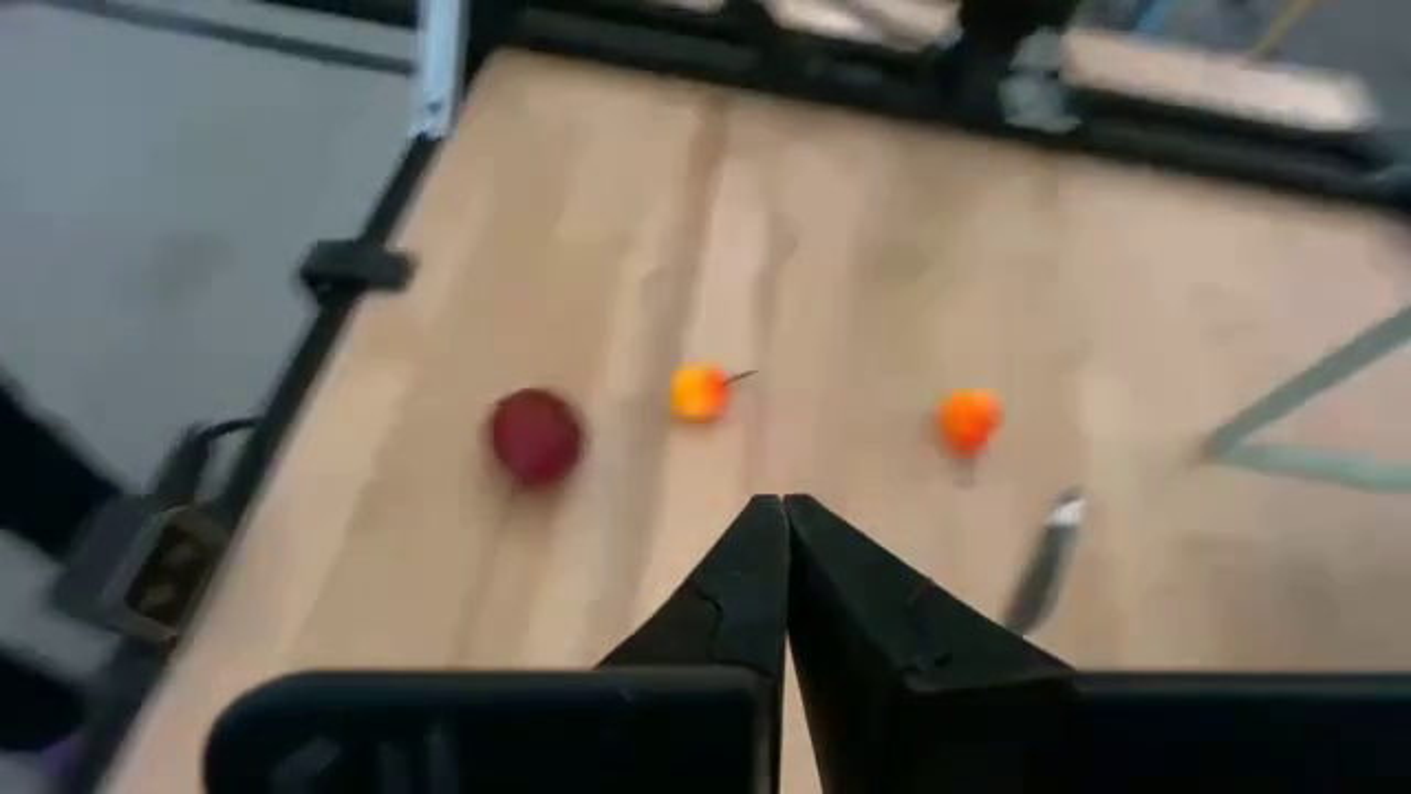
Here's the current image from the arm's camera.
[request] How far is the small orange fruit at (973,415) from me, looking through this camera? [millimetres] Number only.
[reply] 376
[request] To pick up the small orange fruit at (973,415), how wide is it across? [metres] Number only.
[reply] 0.031
